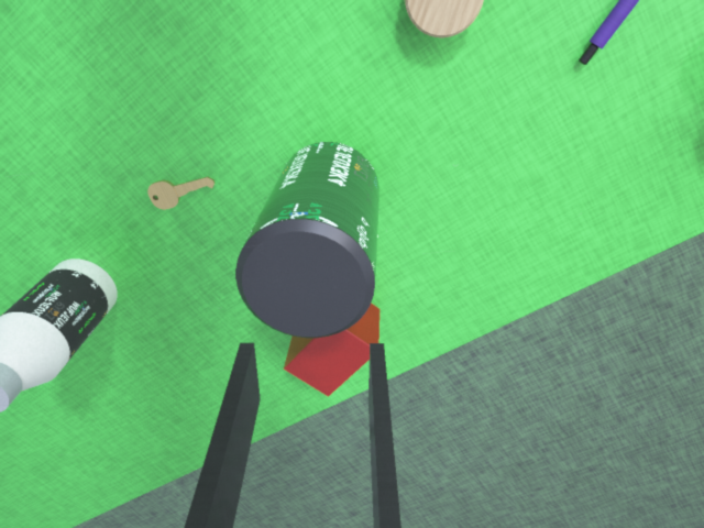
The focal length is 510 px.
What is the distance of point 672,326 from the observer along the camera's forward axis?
1.149 m

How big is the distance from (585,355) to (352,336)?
104.3cm

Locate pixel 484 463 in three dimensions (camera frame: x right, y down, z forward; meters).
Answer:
(0.369, 0.555, 1.418)

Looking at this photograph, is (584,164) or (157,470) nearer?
(584,164)

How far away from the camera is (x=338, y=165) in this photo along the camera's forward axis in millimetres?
287

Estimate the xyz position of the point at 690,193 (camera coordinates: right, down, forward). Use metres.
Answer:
(0.217, -0.046, 0.327)

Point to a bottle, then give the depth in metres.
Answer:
(51,325), 0.327 metres

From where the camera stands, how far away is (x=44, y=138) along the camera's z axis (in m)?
0.337

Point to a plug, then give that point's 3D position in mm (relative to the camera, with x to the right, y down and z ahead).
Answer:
(607,29), at (138, -127, 276)

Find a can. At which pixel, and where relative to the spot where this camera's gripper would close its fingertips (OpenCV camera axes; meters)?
(314, 244), offset (-0.006, -0.039, 0.079)

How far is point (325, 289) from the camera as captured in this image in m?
0.236

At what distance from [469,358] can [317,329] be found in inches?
41.25

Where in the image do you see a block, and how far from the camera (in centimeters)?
[333,354], 34.8 centimeters

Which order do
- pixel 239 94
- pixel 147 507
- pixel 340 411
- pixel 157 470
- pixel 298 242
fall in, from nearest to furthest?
pixel 298 242, pixel 239 94, pixel 157 470, pixel 340 411, pixel 147 507

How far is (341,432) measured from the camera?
1393mm

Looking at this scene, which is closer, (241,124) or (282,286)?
(282,286)

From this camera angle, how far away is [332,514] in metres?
1.579

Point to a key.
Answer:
[175, 191]

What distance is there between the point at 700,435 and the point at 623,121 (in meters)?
1.349

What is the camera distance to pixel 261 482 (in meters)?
1.523

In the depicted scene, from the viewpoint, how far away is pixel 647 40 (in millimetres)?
285

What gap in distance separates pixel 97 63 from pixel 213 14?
0.264ft
